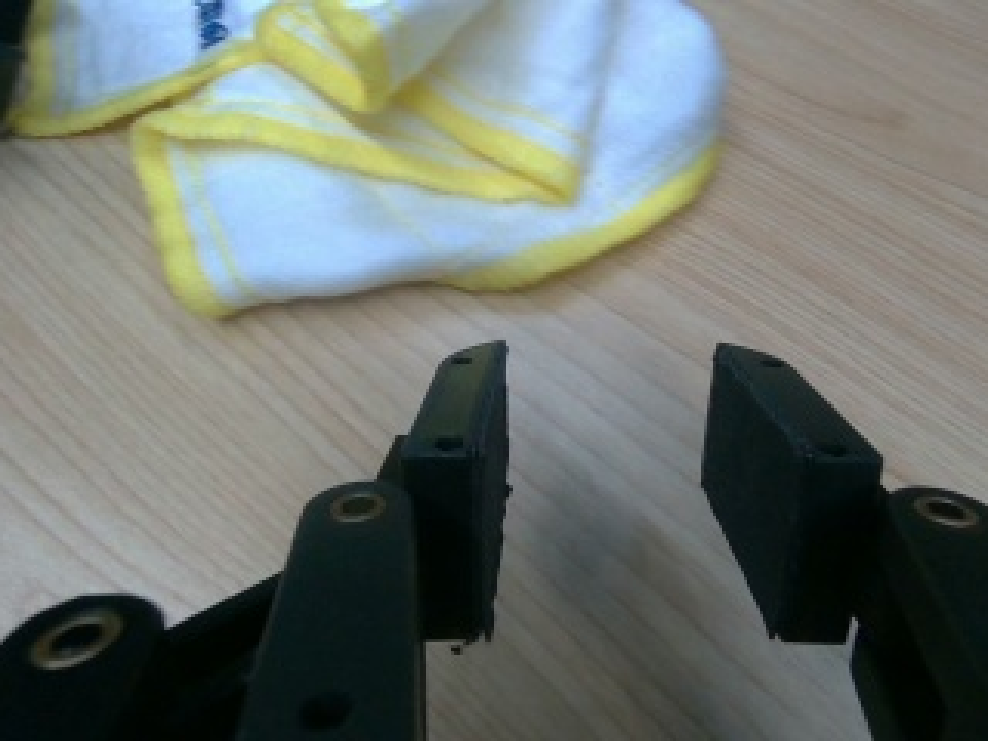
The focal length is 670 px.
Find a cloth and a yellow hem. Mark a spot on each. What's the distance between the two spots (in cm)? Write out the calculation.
Cloth: pixel (449, 143), depth ≈ 15.9 cm
Yellow hem: pixel (554, 254), depth ≈ 14.9 cm
Difference in the image plane ≈ 3.8 cm
Depth difference = 15.9 - 14.9 = 1.0 cm
Distance = sqrt(difference in the image plane^2 + depth difference^2) = sqrt(3.8^2 + 1.0^2) = 3.9 cm
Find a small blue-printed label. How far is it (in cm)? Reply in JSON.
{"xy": [214, 32], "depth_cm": 17.5}
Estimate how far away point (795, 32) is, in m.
0.205
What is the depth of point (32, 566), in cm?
11.9
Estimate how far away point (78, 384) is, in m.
0.137
